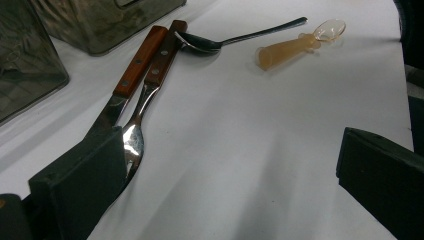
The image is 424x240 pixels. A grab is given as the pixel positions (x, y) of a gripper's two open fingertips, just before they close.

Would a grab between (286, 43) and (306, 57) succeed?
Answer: Yes

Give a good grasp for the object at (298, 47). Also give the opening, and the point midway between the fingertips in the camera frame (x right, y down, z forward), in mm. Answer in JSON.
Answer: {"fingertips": [[281, 40], [311, 61]], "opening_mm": 41, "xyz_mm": [88, -73, 226]}

